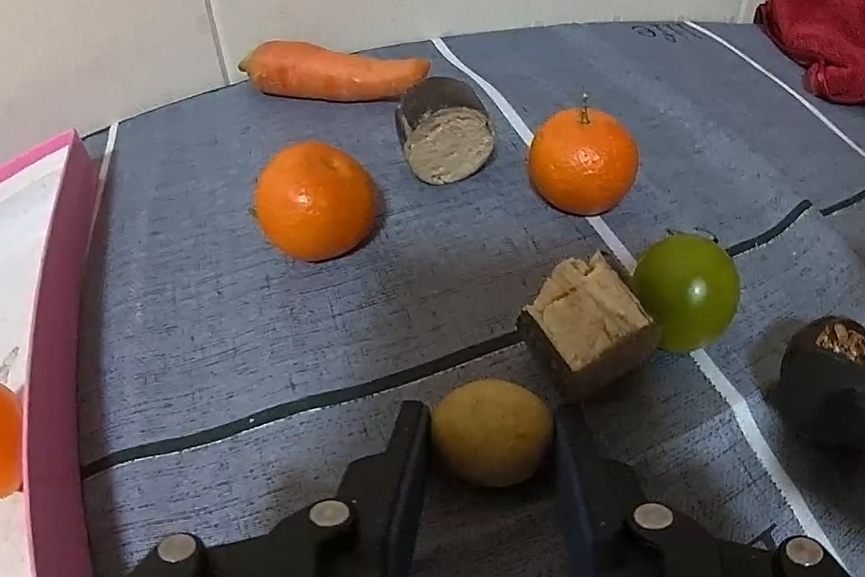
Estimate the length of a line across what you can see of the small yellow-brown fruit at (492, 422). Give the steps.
Actual size ≈ 2.6 cm
Edges: (492, 378), (492, 488)
Size in the image = 488 − 378 = 110 px
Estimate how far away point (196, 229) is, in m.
0.174
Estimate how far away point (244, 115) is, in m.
0.227
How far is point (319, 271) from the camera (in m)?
0.163
